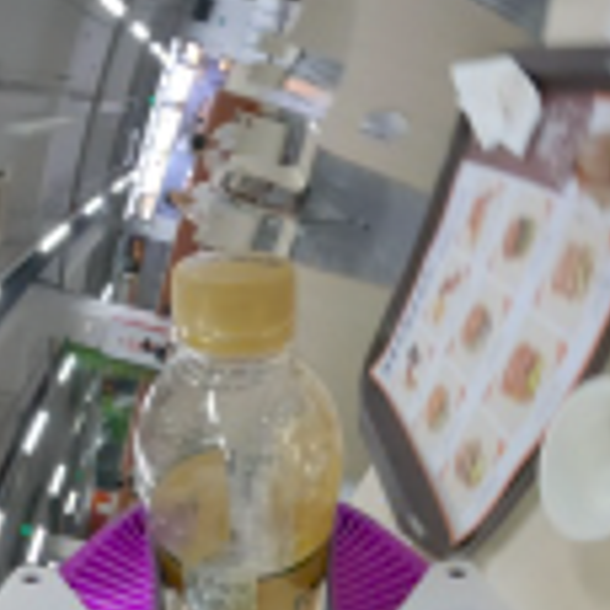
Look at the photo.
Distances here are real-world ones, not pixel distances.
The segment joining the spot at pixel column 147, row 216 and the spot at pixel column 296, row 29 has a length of 6363 millimetres.
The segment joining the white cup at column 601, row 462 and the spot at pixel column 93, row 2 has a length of 6698 millimetres.
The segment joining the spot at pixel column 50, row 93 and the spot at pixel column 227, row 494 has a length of 6172 millimetres.
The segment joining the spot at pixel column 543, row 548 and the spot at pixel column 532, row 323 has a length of 164 millimetres.
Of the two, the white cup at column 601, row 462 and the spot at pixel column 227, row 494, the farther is the white cup at column 601, row 462.
